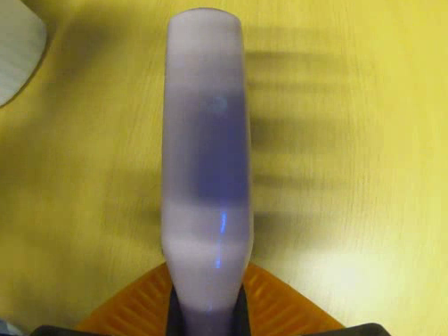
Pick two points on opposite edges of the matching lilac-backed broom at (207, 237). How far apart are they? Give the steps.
Real size ≈ 3.2 cm
Opposite edges: (161, 239), (251, 236)
Apparent size = √((251 - 161)² + (239 - 236)²) = 90 px
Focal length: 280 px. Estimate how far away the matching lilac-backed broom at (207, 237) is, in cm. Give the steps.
Depth = focal length · real size / apparent size = 280 · 3.2 / 90 = 10.0 cm
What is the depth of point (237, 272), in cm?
9.6
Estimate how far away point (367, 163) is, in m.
0.150
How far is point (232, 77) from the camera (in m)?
0.105
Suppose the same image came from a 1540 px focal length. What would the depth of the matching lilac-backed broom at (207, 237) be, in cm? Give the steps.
Depth = focal length · real size / apparent size = 1540 · 3.2 / 90 = 54.8 cm
